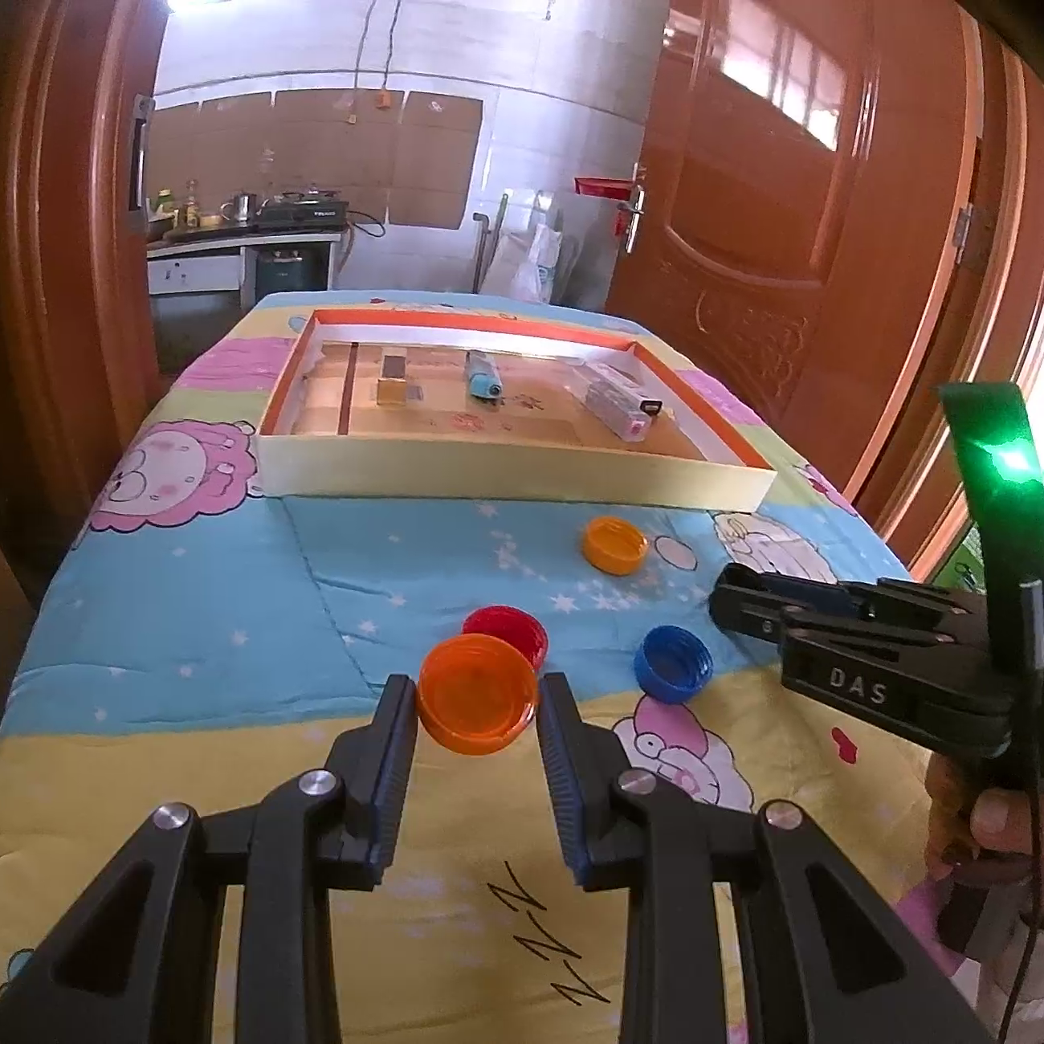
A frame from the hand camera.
What does the yellow-orange cap near column 613, row 544 measure across (centimeters)?
=> 3.1 cm
Let me check the distance from the blue cap near column 673, row 663 to the yellow-orange cap near column 613, row 544. Use centimeters.
=> 6.6 cm
Pick the farther one: the yellow-orange cap near column 613, row 544 or the orange cap near column 478, row 693.
=> The yellow-orange cap
